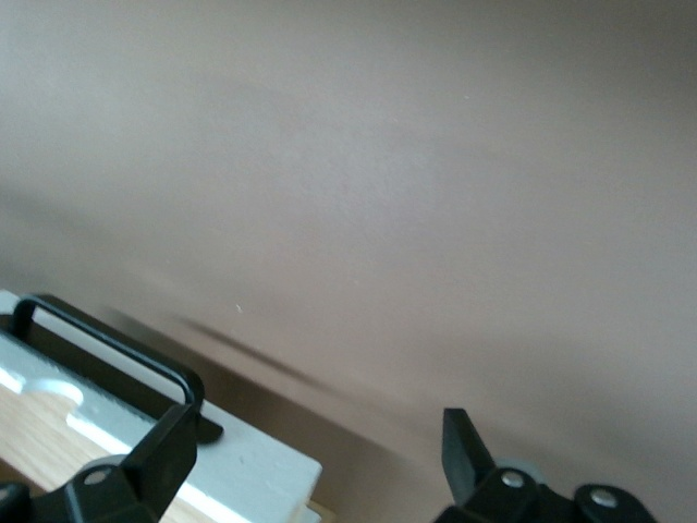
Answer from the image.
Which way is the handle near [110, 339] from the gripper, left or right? left
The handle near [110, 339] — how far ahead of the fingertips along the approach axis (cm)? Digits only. 12.4
